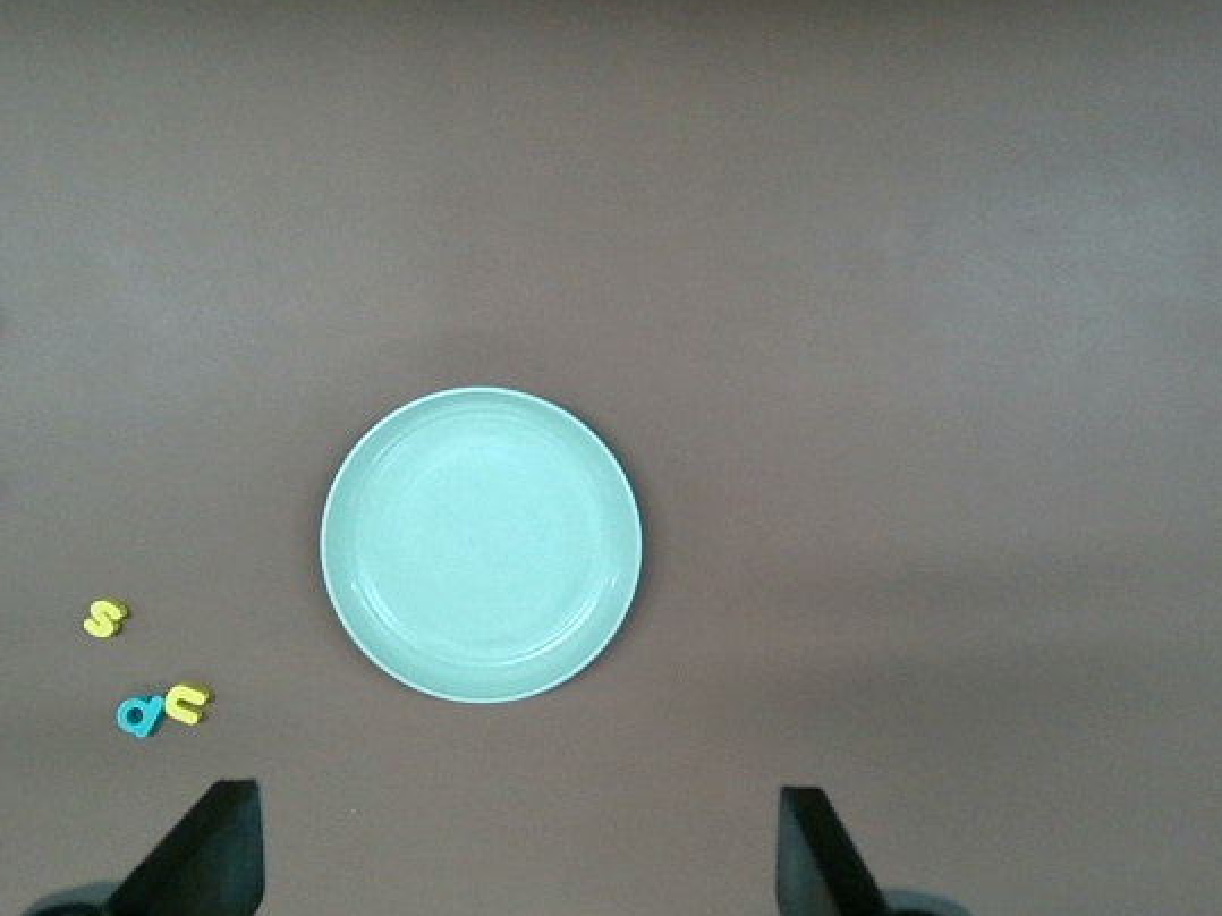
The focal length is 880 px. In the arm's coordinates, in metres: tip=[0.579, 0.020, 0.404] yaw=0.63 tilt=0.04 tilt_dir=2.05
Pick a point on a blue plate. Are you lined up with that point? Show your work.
Blue plate: at (481, 522)
Going straight down, the gripper lands at: (559, 533)
Error right in the picture ≈ -0.050 m
Error up in the picture ≈ 0.008 m
Picture right, in the arm's axes = (cos(yaw), sin(yaw)) = (cos(0.63), sin(0.63)) = (0.808, 0.589)
Picture up, in the arm's axes = (-sin(yaw), cos(yaw)) = (-0.589, 0.808)
Move = error right × picture right + error up × picture up = -0.050 × (0.808, 0.589) + 0.008 × (-0.589, 0.808) = (-0.045, -0.023) m
New position = tip + move = (0.579, 0.020) + (-0.045, -0.023) = (0.534, -0.003) m
Distance to move = √((-0.045)² + (-0.023)²) = 0.051 m
Lined up (within 0.02 m)? 0.051 ≥ 0.02, so no
